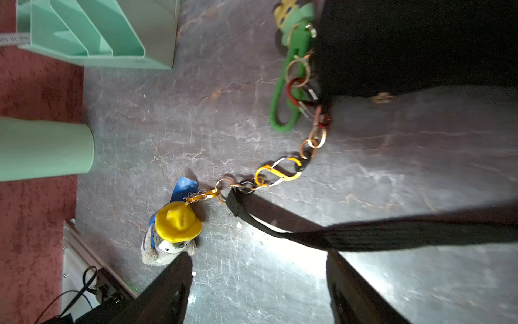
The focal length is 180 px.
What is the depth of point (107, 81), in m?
0.364
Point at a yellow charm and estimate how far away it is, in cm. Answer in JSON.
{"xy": [177, 222], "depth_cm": 22.1}
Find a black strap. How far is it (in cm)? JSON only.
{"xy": [392, 234], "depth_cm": 15.4}
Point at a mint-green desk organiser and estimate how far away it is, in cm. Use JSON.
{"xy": [89, 33], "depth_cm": 30.3}
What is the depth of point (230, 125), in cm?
23.1
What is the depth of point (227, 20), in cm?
22.7
